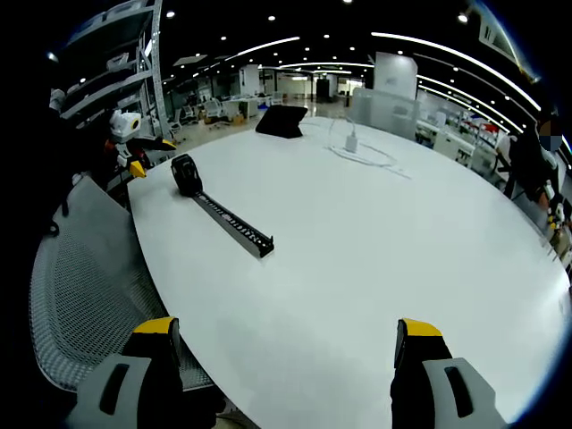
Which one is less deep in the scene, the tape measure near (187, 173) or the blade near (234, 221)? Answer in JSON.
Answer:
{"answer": "blade"}
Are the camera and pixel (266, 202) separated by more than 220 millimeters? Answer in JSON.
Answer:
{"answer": true}
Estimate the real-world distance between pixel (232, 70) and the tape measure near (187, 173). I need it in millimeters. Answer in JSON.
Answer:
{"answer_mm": 6000}
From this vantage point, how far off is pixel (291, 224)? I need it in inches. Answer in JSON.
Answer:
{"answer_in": 11.6}
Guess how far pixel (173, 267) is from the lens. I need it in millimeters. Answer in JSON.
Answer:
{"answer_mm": 232}
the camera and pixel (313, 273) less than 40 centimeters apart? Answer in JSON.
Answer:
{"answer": true}
